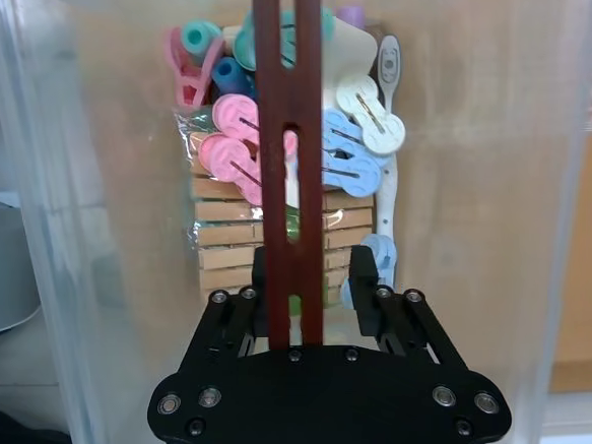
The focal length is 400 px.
1. Not the pixel distance, the real one: how far is the surface at x=372, y=357 from the surface at x=350, y=380? Reply in plain English.
I'd say 1.2 centimetres.
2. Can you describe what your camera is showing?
My gripper is holding a slotted reddish-brown piece above a clear plastic bin with wooden, pink, blue and white clothespins and some other small items inside.
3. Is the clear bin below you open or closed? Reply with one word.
Open
4. What is the distance between the camera and the surface at x=167, y=334? Reply in plain English.
Roughly 33.0 centimetres.
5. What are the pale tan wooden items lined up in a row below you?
Wooden clothespins
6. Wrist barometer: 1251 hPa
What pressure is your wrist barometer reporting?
My wrist barometer is reporting 1251 hPa.
